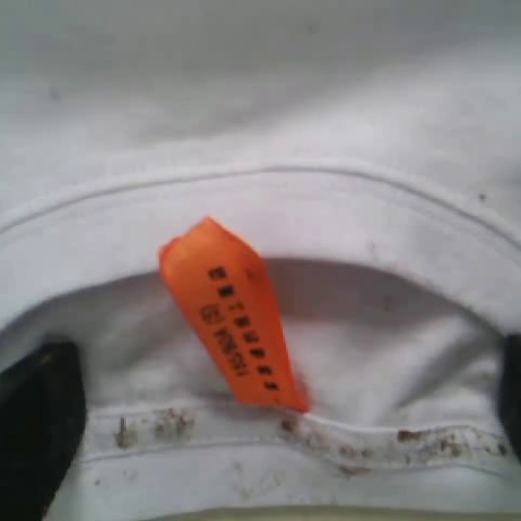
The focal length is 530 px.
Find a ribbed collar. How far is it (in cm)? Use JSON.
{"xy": [297, 206], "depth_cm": 11.0}
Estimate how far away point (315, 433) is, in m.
0.120
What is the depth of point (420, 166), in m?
0.112
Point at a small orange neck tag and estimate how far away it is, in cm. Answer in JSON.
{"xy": [234, 320], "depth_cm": 10.9}
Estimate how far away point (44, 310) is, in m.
0.112
